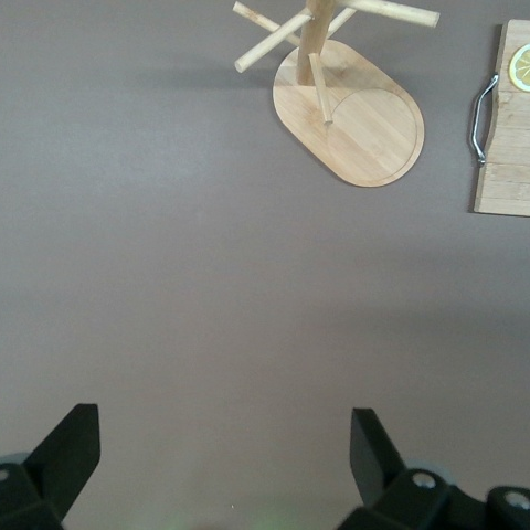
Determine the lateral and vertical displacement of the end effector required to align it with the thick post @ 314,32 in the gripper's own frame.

right 65 mm, then up 257 mm

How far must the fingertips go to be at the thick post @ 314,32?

361 mm

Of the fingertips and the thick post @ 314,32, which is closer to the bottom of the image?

the fingertips

